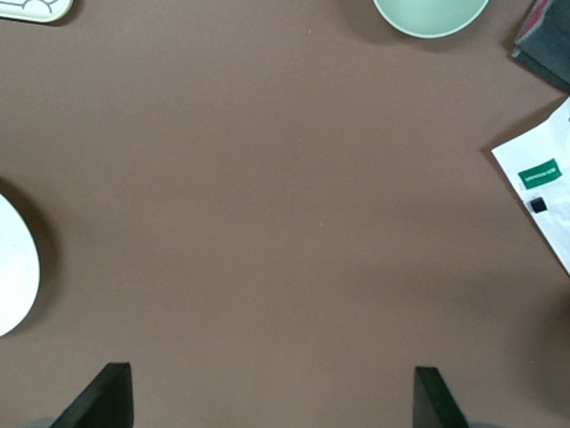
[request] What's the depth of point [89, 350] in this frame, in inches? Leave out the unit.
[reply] 24.6
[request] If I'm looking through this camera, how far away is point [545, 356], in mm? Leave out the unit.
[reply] 584
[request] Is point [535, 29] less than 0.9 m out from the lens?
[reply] yes
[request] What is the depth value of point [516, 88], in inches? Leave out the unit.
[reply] 19.7
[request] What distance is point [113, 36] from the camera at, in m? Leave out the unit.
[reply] 0.518
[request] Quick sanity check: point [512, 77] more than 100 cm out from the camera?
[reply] no
